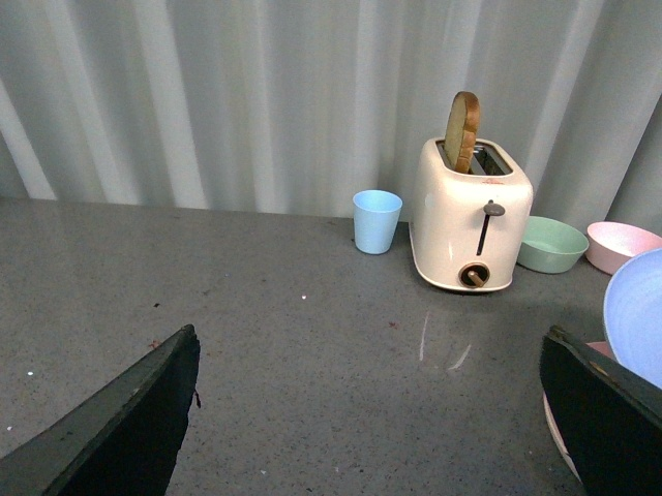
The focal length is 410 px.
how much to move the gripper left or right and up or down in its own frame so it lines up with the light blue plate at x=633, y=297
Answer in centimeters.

The gripper should go 23.8 cm right and 12.8 cm down.

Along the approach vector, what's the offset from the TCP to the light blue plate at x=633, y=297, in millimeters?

193 mm along the approach axis.

